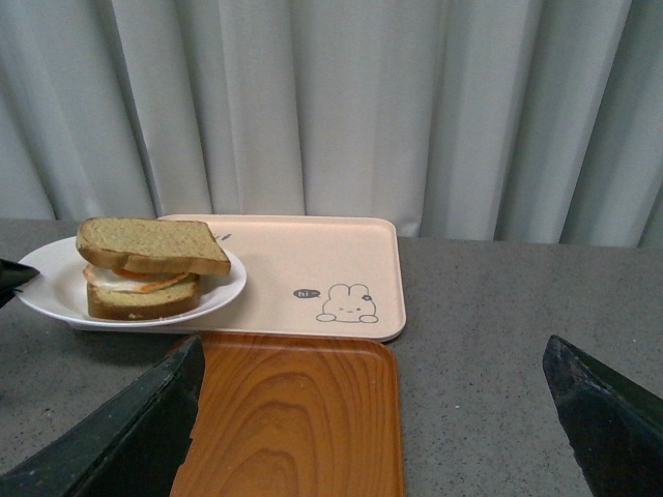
up/down move to align with the orange-brown wood-grain tray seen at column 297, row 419 (tool frame) = down: 8.9 in
the top slice seen at column 132, row 243 along-axis offset from the gripper tips = 11.6 in
hand lateral shift for the egg slice seen at column 105, row 279 = left: 9.3 in
tool tip to the orange-brown wood-grain tray along axis = 6.0 in
